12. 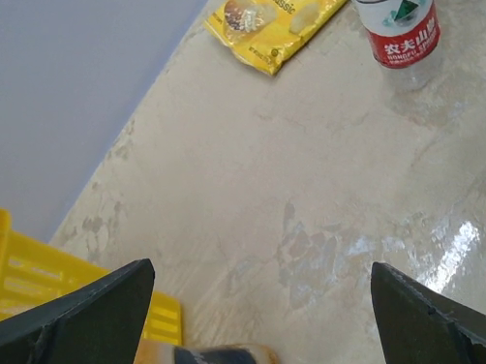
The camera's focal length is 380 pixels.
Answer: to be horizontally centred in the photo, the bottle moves left.
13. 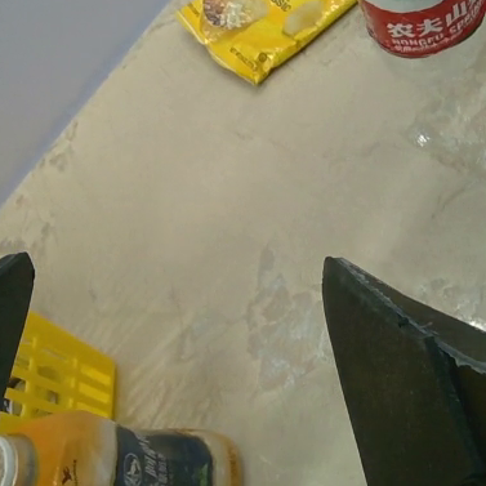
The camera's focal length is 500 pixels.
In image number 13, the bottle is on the left.
